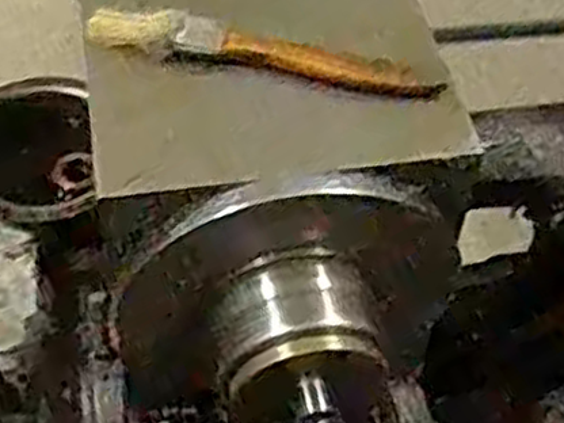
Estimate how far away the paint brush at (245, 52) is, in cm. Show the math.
Edge pixels: (84, 24), (447, 83)
Physical size parallel to the image plane: about 15.5 cm
Apparent size = sqrt((447 - 84)^2 + (83 - 24)^2) = 368 px
Focal length: about 980 px
Depth = focal length * physical size / apparent size = 980 * 15.5 / 368 = 41.3 cm
